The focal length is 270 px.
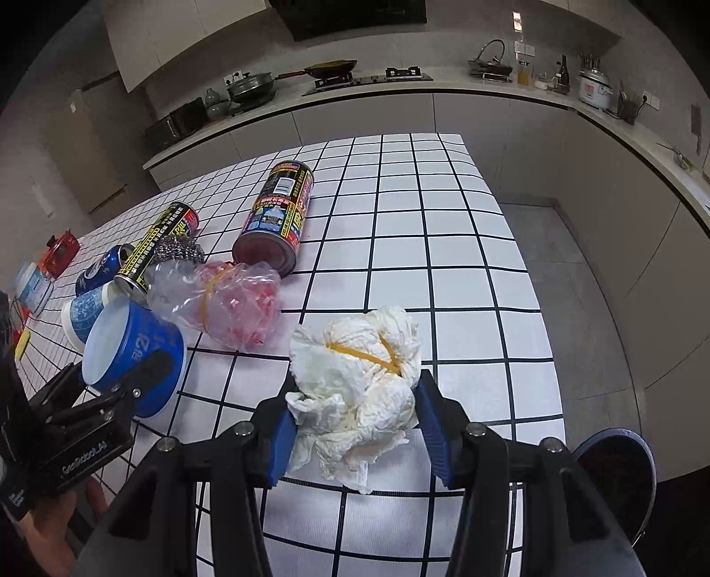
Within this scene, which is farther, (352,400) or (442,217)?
(442,217)

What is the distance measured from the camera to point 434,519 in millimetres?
105

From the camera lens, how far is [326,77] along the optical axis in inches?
48.33

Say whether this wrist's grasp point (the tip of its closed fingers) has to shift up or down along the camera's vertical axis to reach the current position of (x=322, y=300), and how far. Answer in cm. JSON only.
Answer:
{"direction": "up", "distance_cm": 4.0}

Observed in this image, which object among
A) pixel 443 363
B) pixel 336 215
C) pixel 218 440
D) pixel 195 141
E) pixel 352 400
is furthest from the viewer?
pixel 195 141

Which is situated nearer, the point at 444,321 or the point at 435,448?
the point at 435,448

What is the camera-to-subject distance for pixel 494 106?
1.039 m

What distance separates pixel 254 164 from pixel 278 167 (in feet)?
0.718

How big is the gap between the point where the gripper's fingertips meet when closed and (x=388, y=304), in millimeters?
74

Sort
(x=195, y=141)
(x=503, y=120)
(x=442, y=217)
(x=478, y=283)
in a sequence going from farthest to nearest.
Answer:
1. (x=195, y=141)
2. (x=503, y=120)
3. (x=442, y=217)
4. (x=478, y=283)

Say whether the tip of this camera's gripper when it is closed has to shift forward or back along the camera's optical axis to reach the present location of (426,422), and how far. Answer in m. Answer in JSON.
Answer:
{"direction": "back", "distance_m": 0.038}

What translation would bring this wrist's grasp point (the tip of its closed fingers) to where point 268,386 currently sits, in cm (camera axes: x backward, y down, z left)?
(-3.8, 1.6, 6.0)

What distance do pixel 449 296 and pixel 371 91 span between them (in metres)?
1.460

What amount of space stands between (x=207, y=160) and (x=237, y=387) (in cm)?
193.3

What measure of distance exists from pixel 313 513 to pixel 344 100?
1599mm

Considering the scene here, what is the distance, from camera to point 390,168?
0.312 metres

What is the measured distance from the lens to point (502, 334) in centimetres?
16.1

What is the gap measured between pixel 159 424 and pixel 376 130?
5.211ft

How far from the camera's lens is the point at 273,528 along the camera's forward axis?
111mm

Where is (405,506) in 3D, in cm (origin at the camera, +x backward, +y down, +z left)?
(-11.2, 10.4, -2.5)

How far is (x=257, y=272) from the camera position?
0.168 meters

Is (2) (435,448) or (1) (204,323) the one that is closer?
(2) (435,448)

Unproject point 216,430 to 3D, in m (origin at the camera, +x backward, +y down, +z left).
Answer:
(-0.152, 0.083, 0.094)

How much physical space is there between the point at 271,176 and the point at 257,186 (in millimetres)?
134

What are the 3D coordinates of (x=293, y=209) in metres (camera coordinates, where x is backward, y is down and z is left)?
(-0.217, -0.082, 0.053)

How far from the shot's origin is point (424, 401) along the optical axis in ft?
0.320

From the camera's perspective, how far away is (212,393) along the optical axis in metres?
0.169
